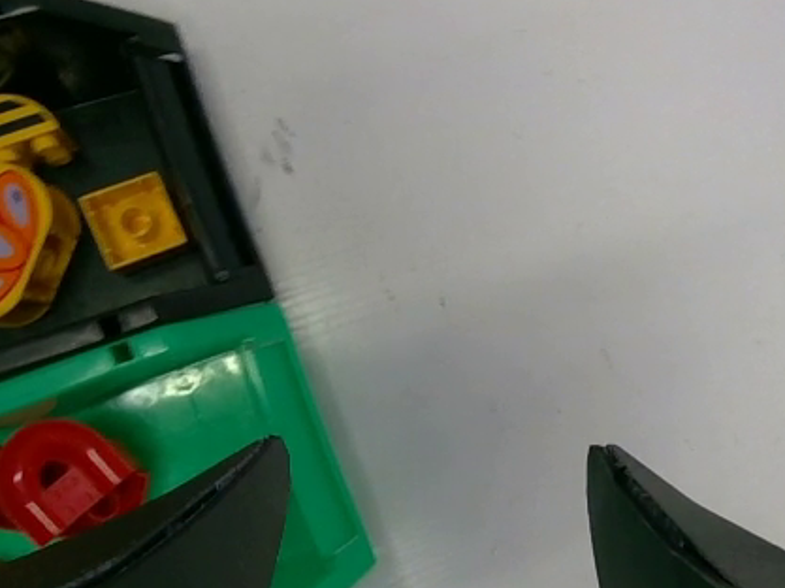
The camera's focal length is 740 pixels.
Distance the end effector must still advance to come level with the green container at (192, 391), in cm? 11.7
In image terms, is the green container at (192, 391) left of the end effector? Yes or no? Yes
